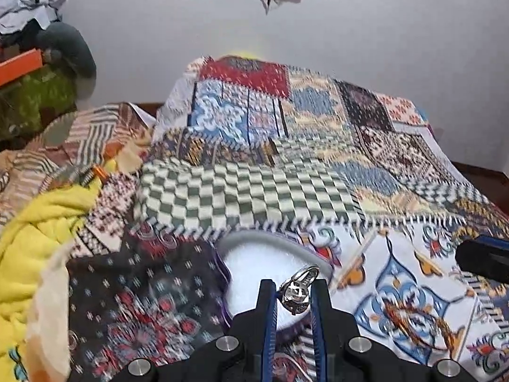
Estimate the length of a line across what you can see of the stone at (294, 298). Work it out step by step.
Physical span ~ 1.3 cm
Edge pixels: (287, 309), (304, 286)
Span in the image = sqrt((304 - 287)**2 + (309 - 286)**2) = 29 px
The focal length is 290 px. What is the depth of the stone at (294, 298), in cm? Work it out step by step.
Depth = focal length * physical span / span in the image = 290 * 1.3 / 29 = 13.0 cm
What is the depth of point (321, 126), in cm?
64.5
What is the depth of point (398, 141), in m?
0.70
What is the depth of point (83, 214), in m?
0.35
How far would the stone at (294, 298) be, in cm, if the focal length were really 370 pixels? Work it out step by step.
Depth = focal length * physical span / span in the image = 370 * 1.3 / 29 = 16.6 cm
